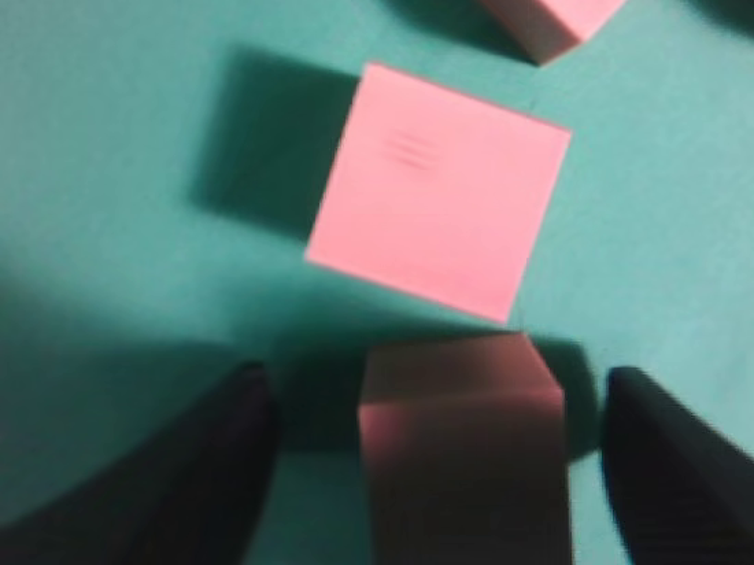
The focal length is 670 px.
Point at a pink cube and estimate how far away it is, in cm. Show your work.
Position in the image: (443, 177)
Endpoints: (336, 160), (538, 227)
Apparent size = √((538 − 336)² + (227 − 160)²) = 213 px
Physical size ≈ 3.0 cm
Distance = focal length × physical size ÷ apparent size = 670 × 3.0 ÷ 213 = 9.4 cm
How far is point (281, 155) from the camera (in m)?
0.121
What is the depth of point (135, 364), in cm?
12.3
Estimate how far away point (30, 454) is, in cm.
12.4
